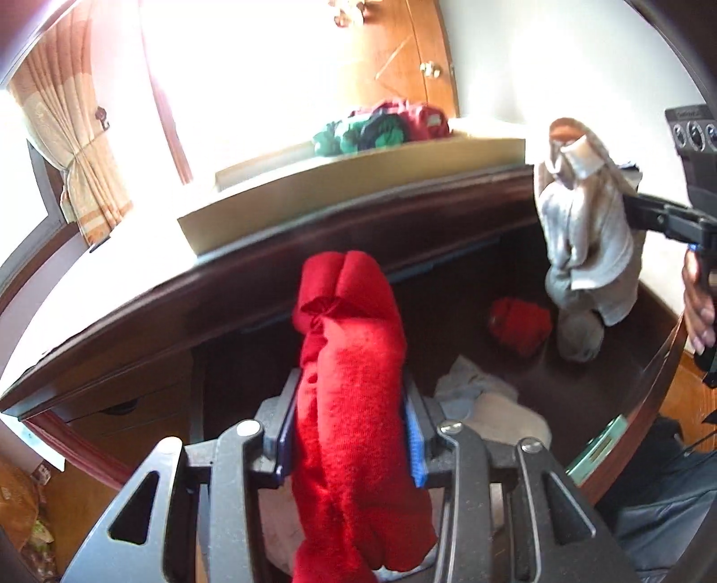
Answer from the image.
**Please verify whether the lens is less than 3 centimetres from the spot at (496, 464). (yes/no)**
no

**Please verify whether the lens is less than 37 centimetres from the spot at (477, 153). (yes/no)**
yes

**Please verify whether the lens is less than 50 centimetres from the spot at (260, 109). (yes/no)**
no

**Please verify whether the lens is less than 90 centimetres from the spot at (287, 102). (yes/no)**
no

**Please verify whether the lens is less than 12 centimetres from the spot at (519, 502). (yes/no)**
yes

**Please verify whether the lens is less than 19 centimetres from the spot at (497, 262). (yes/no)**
no

